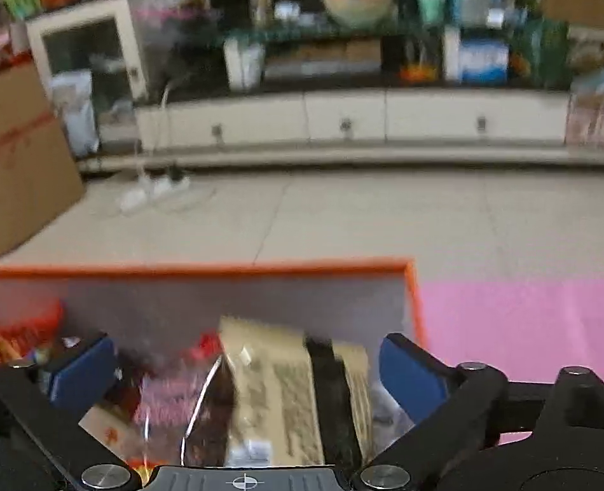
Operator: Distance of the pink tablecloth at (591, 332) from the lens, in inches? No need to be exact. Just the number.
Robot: 12
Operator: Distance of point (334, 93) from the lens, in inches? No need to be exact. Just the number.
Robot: 52
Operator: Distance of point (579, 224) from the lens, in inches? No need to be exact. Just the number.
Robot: 44
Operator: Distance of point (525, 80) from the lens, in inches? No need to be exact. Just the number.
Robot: 48
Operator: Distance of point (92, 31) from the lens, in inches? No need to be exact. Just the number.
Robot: 58
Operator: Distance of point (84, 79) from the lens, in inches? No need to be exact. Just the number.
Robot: 59
